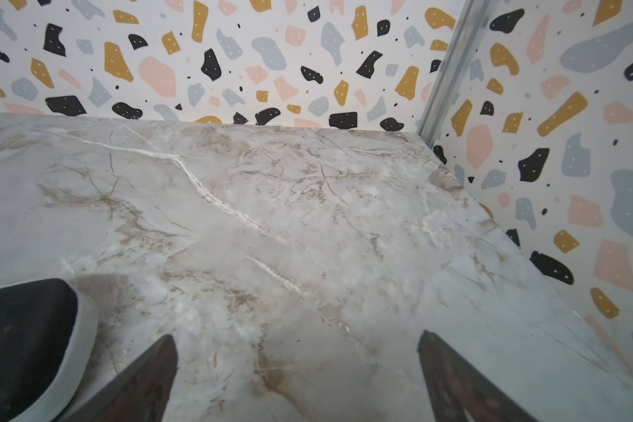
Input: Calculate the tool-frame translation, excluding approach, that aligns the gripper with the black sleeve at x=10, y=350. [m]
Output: 0.160 m left; 0.038 m down
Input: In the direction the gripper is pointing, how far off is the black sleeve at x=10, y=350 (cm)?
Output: 2.4 cm
